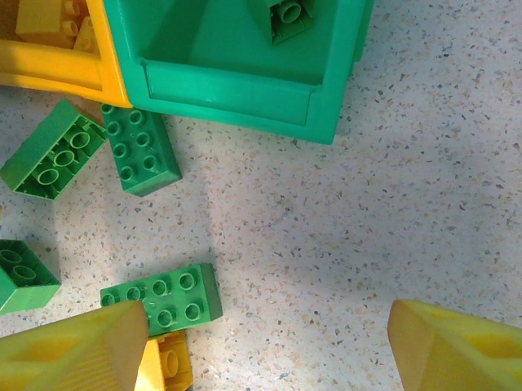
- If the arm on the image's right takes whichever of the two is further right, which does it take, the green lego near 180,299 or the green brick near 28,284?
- the green lego
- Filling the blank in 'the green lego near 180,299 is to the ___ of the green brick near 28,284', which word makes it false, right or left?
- left
